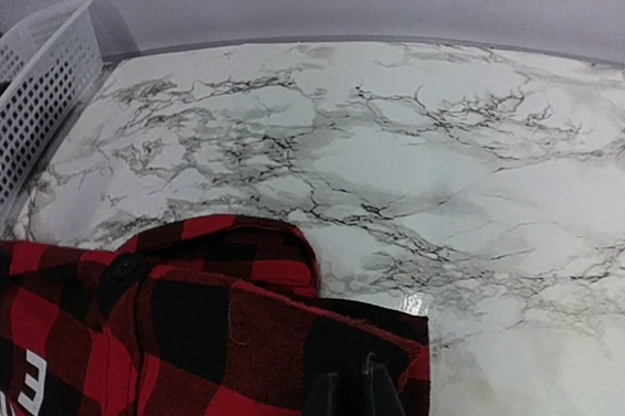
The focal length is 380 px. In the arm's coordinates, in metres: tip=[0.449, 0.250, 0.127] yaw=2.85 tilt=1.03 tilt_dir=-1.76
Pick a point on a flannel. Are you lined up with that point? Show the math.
Flannel: at (177, 347)
Where the gripper would land if lowered straight down: (375, 400)
Offset right in the image ≈ -0.075 m
Offset up in the image ≈ 0.016 m
Image right, in the arm's axes = (cos(yaw), sin(yaw)) = (cos(2.85), sin(2.85)) = (-0.958, 0.287)
Image up, in the arm's axes = (-sin(yaw), cos(yaw)) = (-0.287, -0.958)
Move = offset right × image right + offset up × image up = -0.075 × (-0.958, 0.287) + 0.016 × (-0.287, -0.958) = (0.067, -0.037) m
Goal = tip + move = (0.449, 0.250) + (0.067, -0.037) = (0.516, 0.213) m
Length of the move = √(0.067² + (-0.037)²) = 0.077 m
Lined up (within 0.02 m)? 0.077 ≥ 0.02, so no
